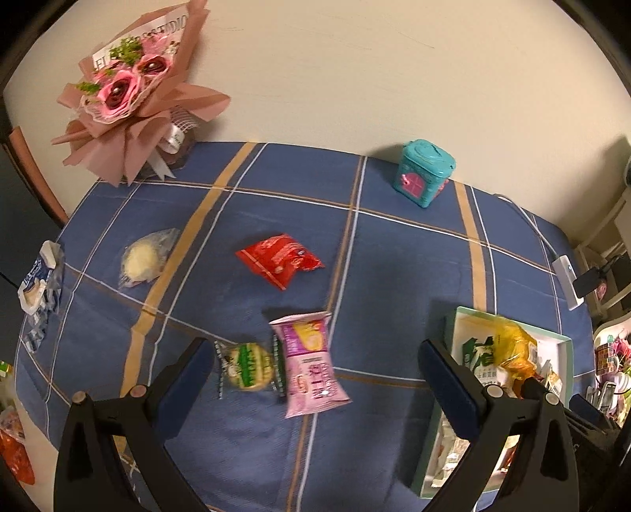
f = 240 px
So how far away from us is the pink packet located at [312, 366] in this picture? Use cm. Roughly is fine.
~21 cm

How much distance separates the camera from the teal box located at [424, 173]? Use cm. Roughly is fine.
~31 cm

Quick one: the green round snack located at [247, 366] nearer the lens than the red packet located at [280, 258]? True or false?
true

